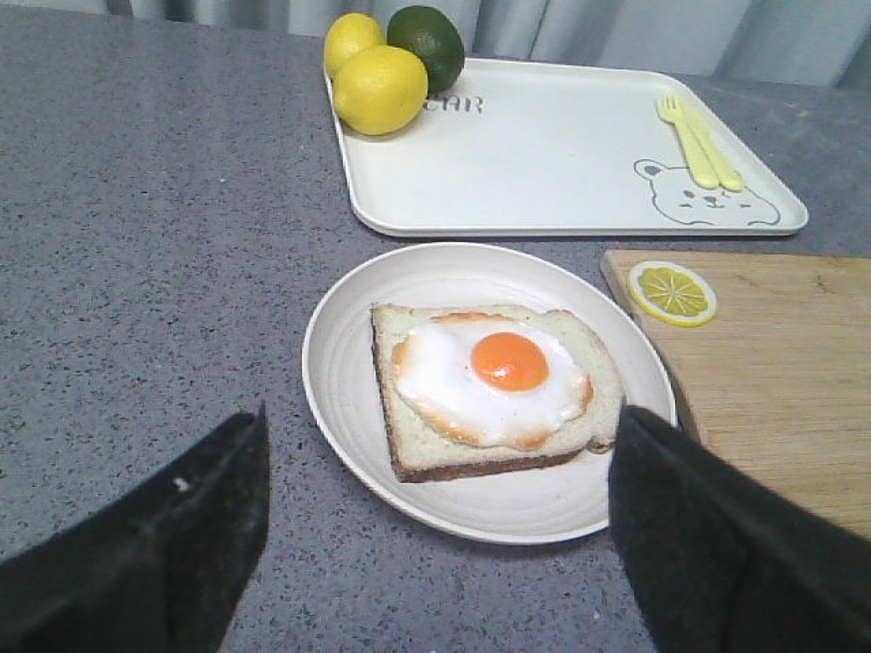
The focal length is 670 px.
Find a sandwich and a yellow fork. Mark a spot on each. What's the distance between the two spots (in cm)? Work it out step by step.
Sandwich: at (493, 385), depth ~ 33.7 cm
Yellow fork: at (690, 142), depth ~ 61.9 cm
Offset in the image plane ~ 27.8 cm
Depth offset = 61.9 - 33.7 = 28.2 cm
Distance = sqrt(offset in the image plane**2 + depth offset**2) = sqrt(27.8**2 + 28.2**2) = 39.6 cm
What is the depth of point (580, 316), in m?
0.400
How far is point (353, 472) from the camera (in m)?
0.287
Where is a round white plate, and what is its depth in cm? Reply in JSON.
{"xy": [346, 366], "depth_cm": 35.6}
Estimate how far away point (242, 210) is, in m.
0.445
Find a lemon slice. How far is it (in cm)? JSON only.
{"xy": [672, 291], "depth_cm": 43.6}
